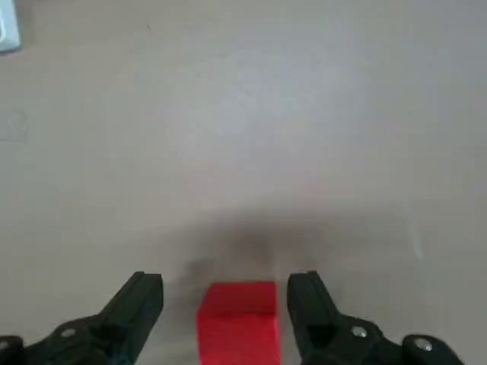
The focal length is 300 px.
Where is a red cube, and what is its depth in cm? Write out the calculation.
Pixel: (237, 320)
Edge pixels: (195, 324), (278, 322)
Size in the image = sqrt((278 - 195)^2 + (324 - 322)^2) = 83 px
Physical size: about 4.9 cm
Distance = focal length * physical size / size in the image = 300 * 4.9 / 83 = 17.7 cm
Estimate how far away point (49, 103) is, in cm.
22.2
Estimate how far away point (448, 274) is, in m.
0.21
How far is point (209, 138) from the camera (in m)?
0.21
